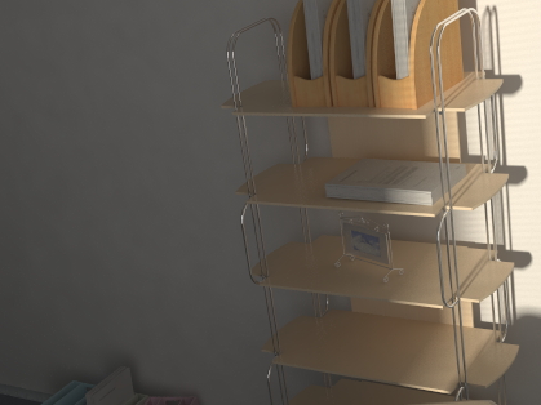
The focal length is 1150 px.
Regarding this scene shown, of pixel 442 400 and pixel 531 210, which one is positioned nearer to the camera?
pixel 531 210

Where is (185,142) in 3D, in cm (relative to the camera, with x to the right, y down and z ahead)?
(-28, -19, 371)

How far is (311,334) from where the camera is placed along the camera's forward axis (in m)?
3.42

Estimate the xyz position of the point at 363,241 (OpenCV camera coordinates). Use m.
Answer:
(0.25, 0.11, 3.16)

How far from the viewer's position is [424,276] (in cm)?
310

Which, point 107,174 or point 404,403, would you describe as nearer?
point 404,403

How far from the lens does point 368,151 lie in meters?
3.29

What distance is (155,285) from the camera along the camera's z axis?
159 inches

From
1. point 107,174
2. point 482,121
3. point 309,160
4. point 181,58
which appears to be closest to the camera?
point 482,121

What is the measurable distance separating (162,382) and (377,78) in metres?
1.79

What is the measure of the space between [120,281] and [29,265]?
454mm

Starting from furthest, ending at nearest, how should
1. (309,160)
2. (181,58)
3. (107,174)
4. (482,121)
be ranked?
1. (107,174)
2. (181,58)
3. (309,160)
4. (482,121)

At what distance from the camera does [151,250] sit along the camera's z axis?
3.97 metres

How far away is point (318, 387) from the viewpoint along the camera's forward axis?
3.62m

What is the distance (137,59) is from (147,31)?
4.3 inches

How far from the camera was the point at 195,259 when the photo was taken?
3.88 metres

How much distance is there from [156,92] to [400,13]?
1.15 m

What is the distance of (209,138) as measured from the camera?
3.66 metres

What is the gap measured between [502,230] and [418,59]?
26.6 inches

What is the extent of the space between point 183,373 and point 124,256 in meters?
0.48

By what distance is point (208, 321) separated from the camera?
3957 mm

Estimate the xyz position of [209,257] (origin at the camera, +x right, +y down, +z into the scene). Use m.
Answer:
(-0.20, 0.18, 3.84)
